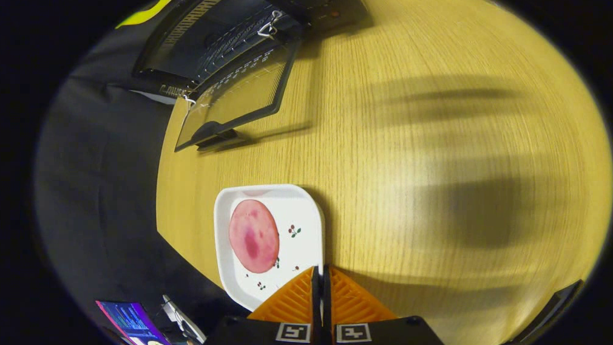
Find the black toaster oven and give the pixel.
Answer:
[206, 33]

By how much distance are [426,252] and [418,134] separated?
0.307 ft

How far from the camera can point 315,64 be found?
0.598 ft

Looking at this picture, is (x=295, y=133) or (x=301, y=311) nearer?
(x=301, y=311)

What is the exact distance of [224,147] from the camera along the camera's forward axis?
0.266m

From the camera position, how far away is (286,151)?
19.1cm

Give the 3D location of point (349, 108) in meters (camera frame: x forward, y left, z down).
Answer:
(0.154, -0.034, -0.061)

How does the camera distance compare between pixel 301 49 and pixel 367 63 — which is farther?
pixel 301 49

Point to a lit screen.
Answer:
(138,329)

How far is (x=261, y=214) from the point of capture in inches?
7.31

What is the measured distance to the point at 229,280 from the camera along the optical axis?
196mm

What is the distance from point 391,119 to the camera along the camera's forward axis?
13.2 centimetres

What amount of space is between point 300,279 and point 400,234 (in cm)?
7.8

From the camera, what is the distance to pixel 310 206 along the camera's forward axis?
0.160 m

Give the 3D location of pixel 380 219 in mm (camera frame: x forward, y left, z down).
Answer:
(130, -52, 38)

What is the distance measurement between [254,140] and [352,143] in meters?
0.122

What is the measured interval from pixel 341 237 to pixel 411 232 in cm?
5.5

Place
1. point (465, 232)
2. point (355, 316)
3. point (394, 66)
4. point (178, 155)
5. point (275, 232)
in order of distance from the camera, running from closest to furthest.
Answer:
1. point (355, 316)
2. point (465, 232)
3. point (394, 66)
4. point (275, 232)
5. point (178, 155)

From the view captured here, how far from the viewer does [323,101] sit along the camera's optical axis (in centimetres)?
17.0

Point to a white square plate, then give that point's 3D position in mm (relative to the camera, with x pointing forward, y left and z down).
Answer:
(303,222), at (162, 3, 47)
